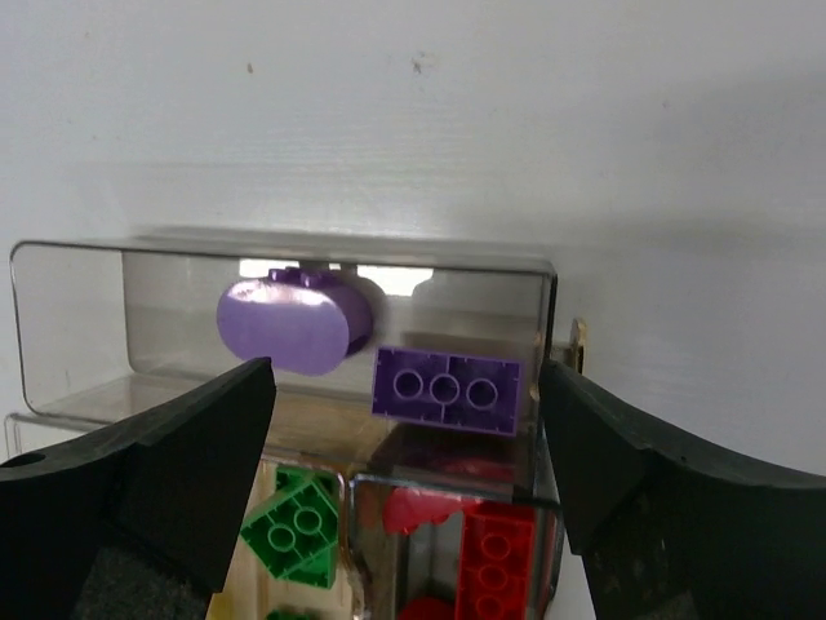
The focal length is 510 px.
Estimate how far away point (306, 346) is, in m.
0.215
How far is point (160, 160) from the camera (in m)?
0.253
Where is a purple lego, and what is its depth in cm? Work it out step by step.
Location: (429, 388)
Opposite edges: (374, 382), (519, 399)
Size in the image = sqrt((519 - 374)^2 + (399 - 382)^2) = 146 px
Actual size: about 6.2 cm
Distance = focal length * actual size / size in the image = 510 * 6.2 / 146 = 21.7 cm
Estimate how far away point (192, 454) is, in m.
0.099
